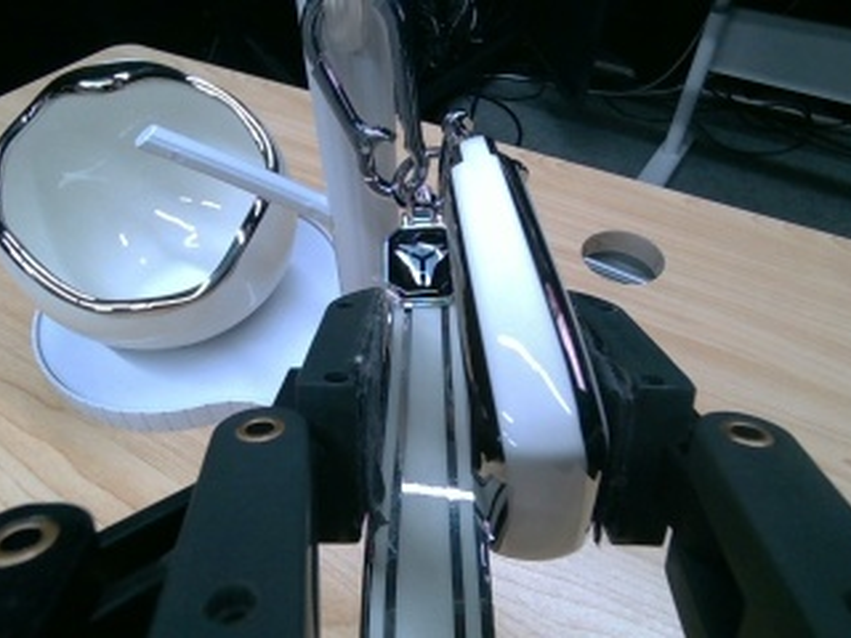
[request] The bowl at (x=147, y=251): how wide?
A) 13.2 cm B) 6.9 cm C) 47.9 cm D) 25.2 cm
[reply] A) 13.2 cm
